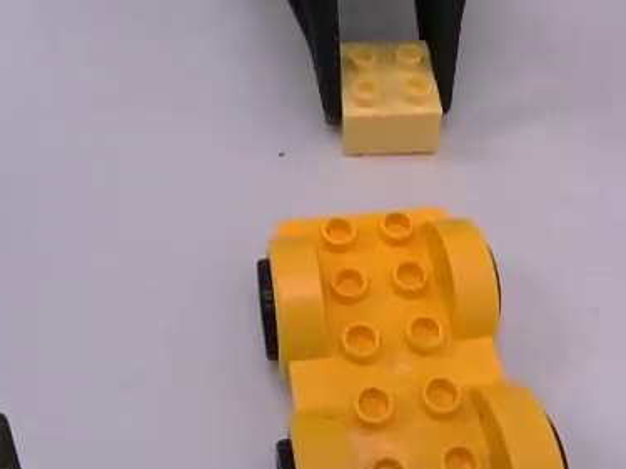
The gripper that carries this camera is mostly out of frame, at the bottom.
Prompt: Horizontal and vertical move so the jaws point at the light yellow block at (393, 112)?
Response: 1.8 cm to the right / 0.8 cm up.

Prompt: Would the hand remain short of the light yellow block at (393, 112) following a 26 cm forward move along its axis? Reply YES or NO.
Response: NO.

